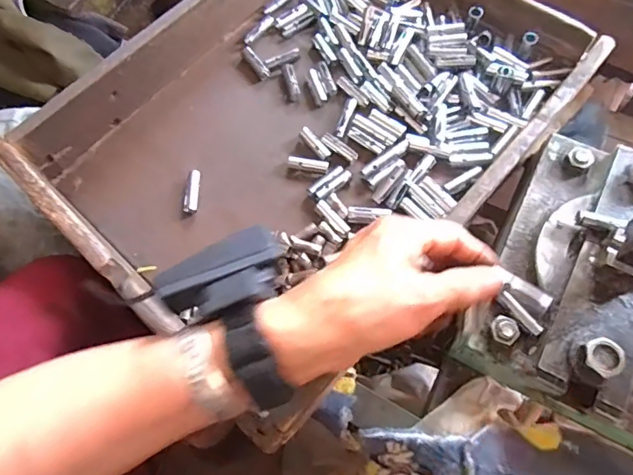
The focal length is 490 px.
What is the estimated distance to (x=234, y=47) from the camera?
508 mm

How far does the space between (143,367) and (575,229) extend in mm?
328

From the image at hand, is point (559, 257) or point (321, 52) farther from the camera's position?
point (321, 52)

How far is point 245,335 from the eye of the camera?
9.89 inches

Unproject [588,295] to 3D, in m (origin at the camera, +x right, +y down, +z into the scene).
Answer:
(0.197, 0.041, 0.371)

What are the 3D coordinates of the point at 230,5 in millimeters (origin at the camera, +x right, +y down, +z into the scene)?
(-89, -237, 486)

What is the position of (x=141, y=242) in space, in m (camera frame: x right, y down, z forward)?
(-0.160, 0.003, 0.445)

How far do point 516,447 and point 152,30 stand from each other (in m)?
0.454

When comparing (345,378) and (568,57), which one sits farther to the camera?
(568,57)

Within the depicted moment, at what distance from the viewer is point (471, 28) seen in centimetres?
48.4

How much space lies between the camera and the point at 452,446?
1.226 feet

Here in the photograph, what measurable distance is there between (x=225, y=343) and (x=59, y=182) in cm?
30.4

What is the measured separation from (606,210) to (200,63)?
1.314 feet

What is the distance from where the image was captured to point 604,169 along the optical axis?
419mm

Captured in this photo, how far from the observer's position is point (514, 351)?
0.373m

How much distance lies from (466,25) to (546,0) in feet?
0.407

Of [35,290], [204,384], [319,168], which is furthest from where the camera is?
[319,168]

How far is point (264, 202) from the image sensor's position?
0.446 meters

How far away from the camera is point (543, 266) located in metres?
0.383

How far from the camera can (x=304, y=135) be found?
0.461 metres

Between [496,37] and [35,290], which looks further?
[496,37]

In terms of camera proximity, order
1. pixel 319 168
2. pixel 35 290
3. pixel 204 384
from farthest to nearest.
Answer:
1. pixel 319 168
2. pixel 35 290
3. pixel 204 384

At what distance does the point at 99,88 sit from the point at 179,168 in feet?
0.321
